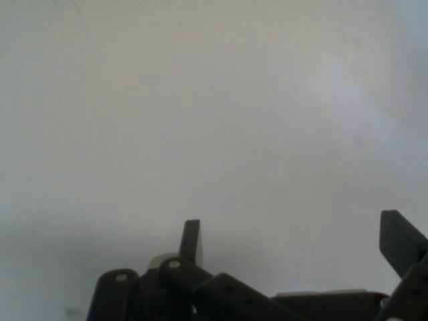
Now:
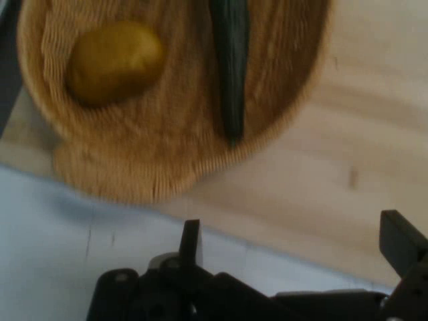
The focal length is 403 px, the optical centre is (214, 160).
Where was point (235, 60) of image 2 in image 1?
out of view
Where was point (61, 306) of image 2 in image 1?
out of view
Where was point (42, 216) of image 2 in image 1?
out of view
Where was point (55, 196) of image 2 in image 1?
out of view
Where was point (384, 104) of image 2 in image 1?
out of view
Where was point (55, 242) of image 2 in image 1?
out of view
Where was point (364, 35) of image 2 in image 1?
out of view
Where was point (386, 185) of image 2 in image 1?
out of view
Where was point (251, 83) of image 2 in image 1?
out of view
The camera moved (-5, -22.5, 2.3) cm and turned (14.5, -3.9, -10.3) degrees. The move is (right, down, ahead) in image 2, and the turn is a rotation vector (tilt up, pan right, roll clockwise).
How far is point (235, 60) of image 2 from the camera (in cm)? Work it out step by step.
Same point in image 1: out of view, so can't triangulate
Estimated depth ≈ 35.7 cm
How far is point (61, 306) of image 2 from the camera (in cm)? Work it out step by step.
Same point in image 1: out of view, so can't triangulate
Estimated depth ≈ 35.6 cm
